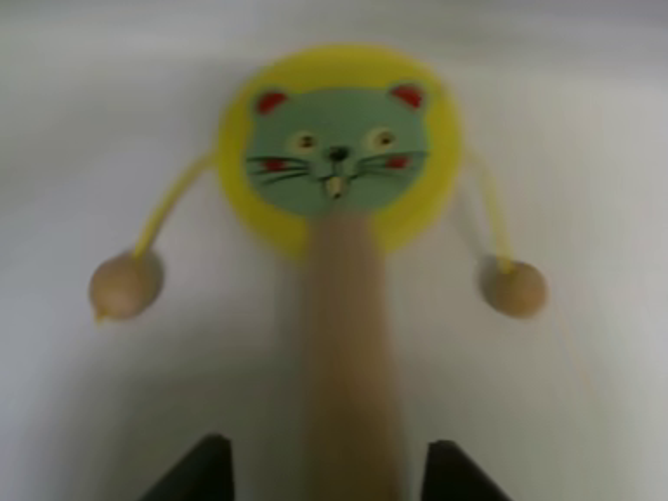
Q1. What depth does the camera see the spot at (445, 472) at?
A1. 83 mm

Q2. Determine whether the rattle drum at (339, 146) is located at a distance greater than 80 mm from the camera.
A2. Yes

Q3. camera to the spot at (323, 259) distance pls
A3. 114 mm

